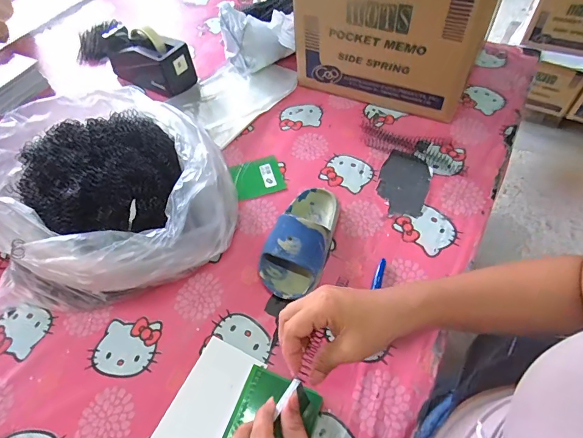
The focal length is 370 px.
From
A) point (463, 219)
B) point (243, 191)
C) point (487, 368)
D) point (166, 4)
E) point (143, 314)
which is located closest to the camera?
point (487, 368)

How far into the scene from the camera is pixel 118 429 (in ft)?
1.381

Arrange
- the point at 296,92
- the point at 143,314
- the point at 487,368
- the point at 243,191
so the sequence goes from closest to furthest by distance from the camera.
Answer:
the point at 487,368, the point at 143,314, the point at 243,191, the point at 296,92

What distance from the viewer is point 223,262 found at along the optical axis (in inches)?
21.10

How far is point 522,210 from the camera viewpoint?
1560 millimetres

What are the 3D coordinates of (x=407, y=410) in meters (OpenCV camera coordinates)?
(0.124, 0.204, 0.414)

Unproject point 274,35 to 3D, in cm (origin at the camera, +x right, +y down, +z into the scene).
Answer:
(-3.3, -35.0, 70.0)

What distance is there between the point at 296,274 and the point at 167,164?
242 millimetres

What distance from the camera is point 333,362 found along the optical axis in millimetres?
343

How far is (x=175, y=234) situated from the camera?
45.0 cm

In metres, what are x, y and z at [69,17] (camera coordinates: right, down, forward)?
(-0.636, -0.576, 1.025)

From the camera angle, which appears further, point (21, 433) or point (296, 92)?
point (296, 92)

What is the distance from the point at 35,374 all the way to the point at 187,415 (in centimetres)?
20.6

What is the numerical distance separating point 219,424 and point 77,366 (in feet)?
0.648

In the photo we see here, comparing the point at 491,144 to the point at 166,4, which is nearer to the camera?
the point at 491,144

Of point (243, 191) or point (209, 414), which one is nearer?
point (209, 414)

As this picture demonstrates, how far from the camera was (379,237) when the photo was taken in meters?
0.541

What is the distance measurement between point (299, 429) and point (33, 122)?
1.828ft

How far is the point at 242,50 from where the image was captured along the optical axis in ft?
2.503

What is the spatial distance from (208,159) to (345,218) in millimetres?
220

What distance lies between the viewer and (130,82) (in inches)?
32.15

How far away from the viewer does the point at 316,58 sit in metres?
0.688

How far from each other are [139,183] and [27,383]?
0.916ft
